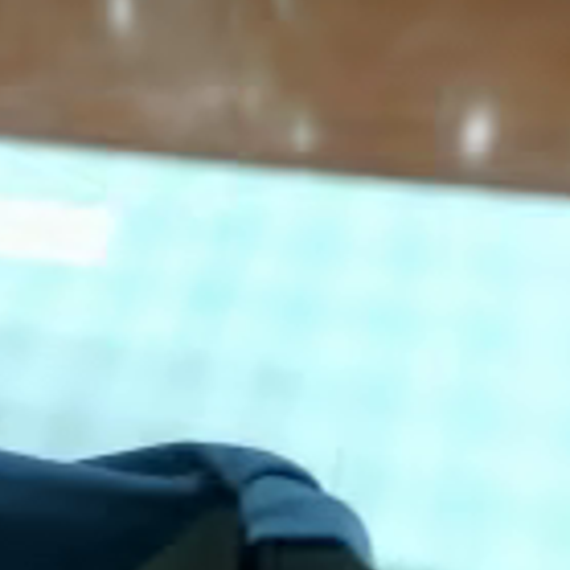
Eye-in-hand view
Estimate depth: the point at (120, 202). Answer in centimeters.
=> around 88.2 centimeters
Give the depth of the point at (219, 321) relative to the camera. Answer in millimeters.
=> around 796 millimeters
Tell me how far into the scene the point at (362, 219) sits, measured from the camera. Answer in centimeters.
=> around 84.7 centimeters
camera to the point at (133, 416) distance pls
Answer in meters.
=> around 0.751 meters
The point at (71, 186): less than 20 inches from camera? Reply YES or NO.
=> NO
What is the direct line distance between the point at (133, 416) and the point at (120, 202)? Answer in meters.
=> around 0.227 meters
